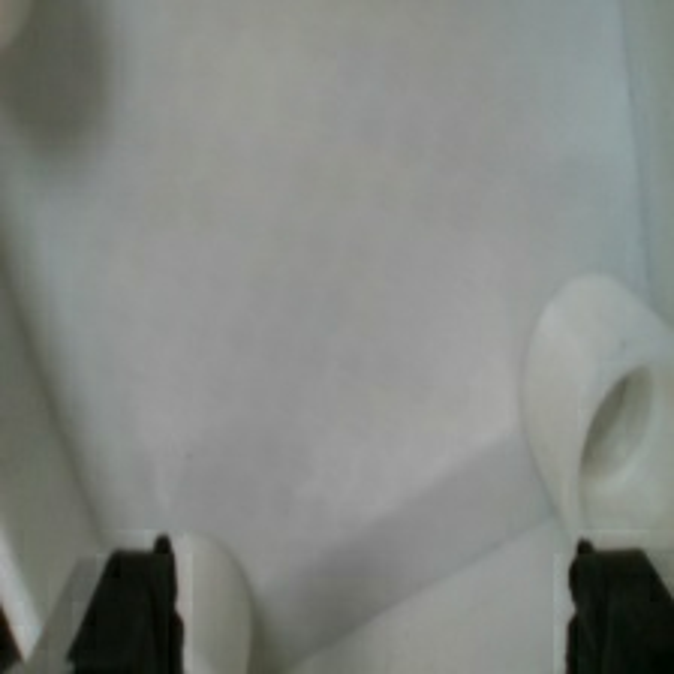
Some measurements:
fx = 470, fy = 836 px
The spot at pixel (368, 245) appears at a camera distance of 12.2 centimetres.
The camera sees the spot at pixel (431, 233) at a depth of 12.2 centimetres.
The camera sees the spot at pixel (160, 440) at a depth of 13.0 centimetres.
